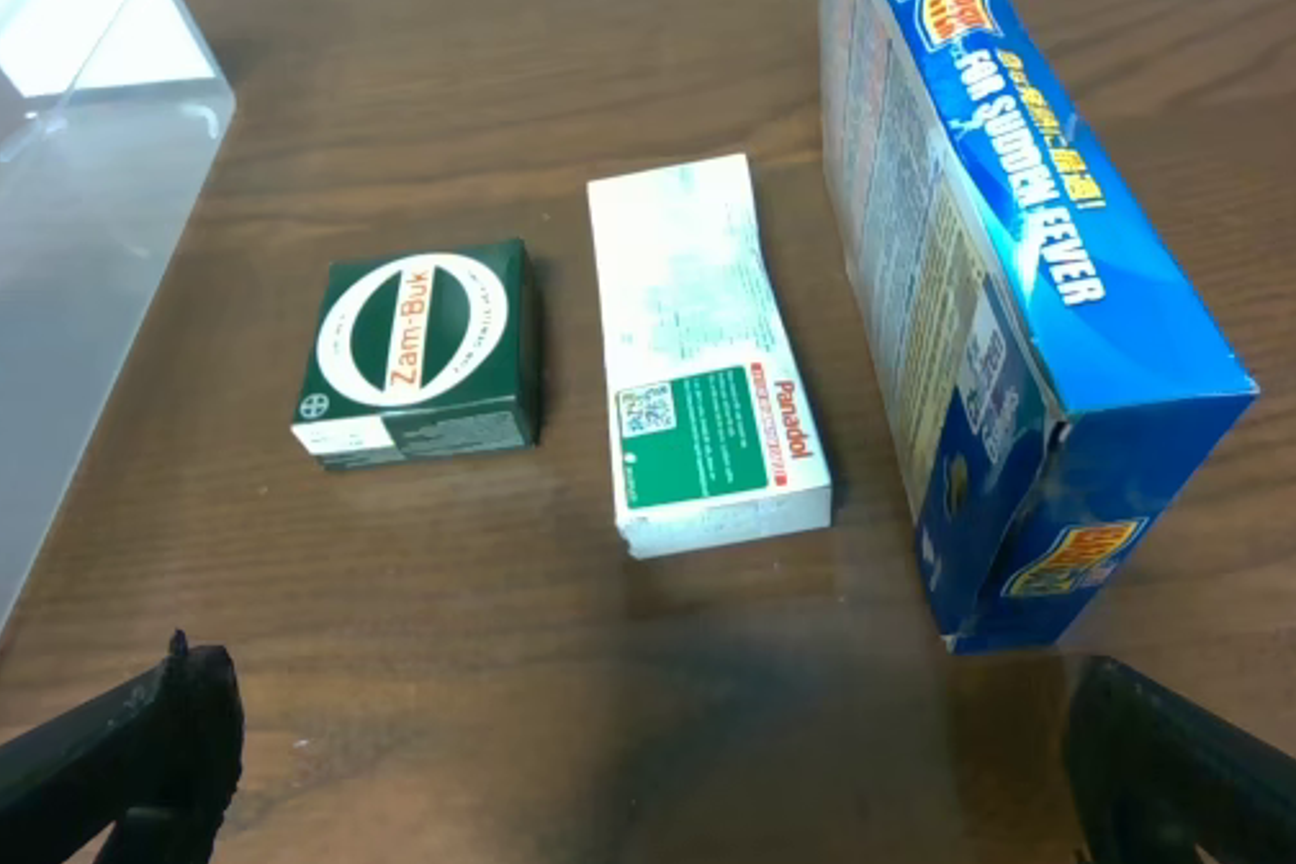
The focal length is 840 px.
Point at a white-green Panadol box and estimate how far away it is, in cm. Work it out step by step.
Position in the image: (718, 453)
Edges: (607, 372), (787, 339)
Span in the image = √((787 − 607)² + (372 − 339)²) = 183 px
Actual span ≈ 4.7 cm
Distance from the camera = focal length × actual span / span in the image = 840 × 4.7 / 183 = 21.6 cm
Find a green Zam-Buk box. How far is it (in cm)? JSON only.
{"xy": [420, 376], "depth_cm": 22.7}
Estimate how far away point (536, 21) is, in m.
0.365
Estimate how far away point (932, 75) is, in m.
0.149
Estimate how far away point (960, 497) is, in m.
0.161
